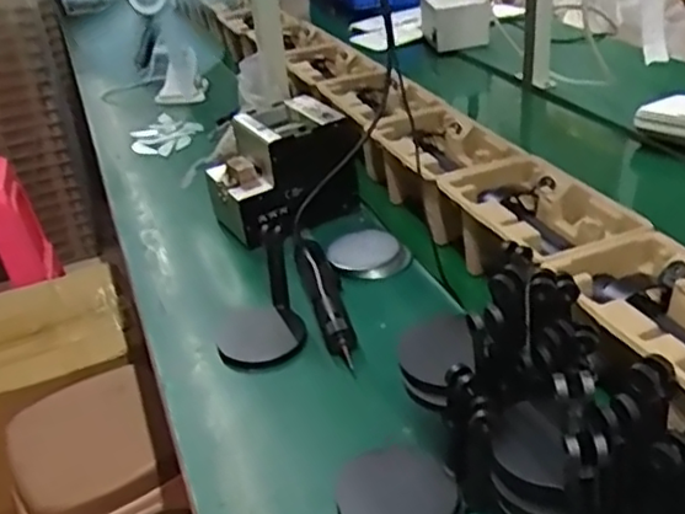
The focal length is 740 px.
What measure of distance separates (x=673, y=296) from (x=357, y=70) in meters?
0.788

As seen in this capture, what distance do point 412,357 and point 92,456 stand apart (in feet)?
2.135

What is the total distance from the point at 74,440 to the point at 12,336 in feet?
1.460

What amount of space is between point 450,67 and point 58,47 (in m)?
1.443

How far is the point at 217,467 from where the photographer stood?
2.210 feet

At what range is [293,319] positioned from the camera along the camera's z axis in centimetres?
87.7

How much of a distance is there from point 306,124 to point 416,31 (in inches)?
35.99

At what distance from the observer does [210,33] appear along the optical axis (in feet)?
5.926

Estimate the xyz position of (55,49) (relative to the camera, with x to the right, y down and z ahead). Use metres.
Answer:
(-0.962, -0.696, 2.468)

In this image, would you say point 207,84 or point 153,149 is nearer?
point 153,149

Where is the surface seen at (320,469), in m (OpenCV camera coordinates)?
(-0.020, 0.189, 0.656)

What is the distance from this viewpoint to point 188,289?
1024mm

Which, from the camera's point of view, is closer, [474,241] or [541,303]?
[541,303]

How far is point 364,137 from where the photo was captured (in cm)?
104.1

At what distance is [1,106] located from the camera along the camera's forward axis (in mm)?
2303

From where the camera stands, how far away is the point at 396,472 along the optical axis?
62.8cm

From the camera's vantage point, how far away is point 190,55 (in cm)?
162.4

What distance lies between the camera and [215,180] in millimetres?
1059

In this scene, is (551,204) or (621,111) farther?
(621,111)

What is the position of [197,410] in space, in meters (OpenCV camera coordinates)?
(-0.143, 0.151, 0.726)

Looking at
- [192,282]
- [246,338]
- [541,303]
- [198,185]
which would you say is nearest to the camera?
[541,303]

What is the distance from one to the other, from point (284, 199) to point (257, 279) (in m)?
0.115

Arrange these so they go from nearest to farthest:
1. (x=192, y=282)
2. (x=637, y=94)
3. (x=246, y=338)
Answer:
(x=246, y=338) < (x=192, y=282) < (x=637, y=94)
